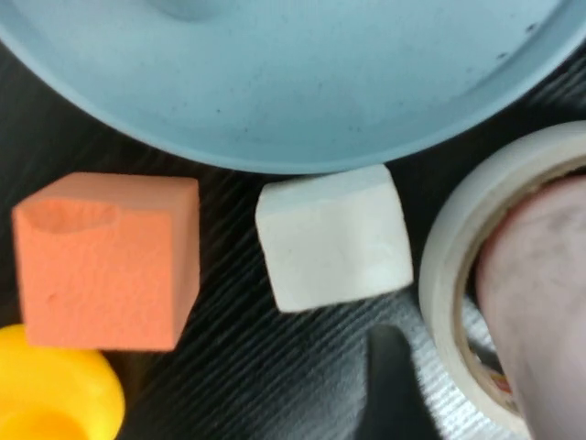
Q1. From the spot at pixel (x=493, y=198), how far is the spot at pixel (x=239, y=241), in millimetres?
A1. Approximately 73mm

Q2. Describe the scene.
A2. Several objects sit close together on a dark, streaked surface, including an orange block, a white block and part of something yellow. A large light blue rounded object spans the top. At the right is a pale ring with a pinkish, rounded thing in or over it, and a blurry dark shape is at the bottom.

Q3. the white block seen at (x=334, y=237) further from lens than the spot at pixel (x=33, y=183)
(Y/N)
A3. N

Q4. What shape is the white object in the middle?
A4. It is roughly a cube.

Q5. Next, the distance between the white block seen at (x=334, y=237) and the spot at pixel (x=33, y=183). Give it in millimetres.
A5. Approximately 92mm

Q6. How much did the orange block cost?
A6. Can't tell from the photo.

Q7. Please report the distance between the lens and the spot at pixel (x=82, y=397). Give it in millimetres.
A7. Approximately 157mm

